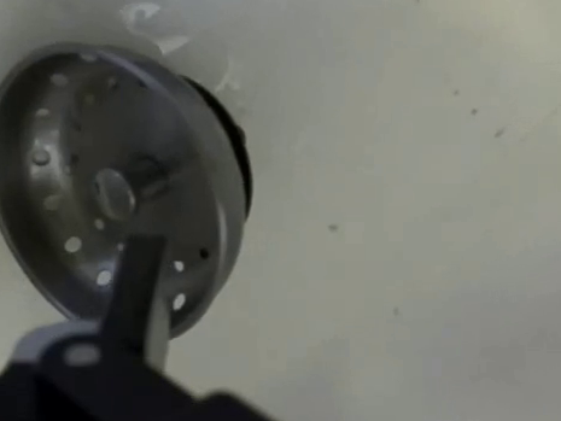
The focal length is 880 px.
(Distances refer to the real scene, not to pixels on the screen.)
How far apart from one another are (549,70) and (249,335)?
13.7 cm

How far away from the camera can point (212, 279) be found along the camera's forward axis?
0.232m

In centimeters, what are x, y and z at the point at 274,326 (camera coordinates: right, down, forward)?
(-0.2, 4.0, 30.7)

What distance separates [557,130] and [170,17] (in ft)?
0.482

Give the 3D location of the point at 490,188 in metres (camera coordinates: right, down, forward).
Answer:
(0.074, -0.008, 0.316)

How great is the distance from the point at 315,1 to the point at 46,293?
11.8 centimetres

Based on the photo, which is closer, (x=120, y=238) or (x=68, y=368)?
(x=68, y=368)

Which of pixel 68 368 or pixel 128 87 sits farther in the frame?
pixel 128 87

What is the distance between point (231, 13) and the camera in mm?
259

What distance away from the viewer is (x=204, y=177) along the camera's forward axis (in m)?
0.224

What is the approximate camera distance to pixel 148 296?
133mm

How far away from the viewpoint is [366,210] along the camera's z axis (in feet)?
0.991

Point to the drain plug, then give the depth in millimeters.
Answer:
(85, 162), 243 millimeters

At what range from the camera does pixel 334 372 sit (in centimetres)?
32.4

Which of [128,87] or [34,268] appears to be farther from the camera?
[34,268]

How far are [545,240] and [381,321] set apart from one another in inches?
2.70

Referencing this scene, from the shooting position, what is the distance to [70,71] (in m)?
0.226

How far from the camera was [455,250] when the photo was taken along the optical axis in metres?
0.321
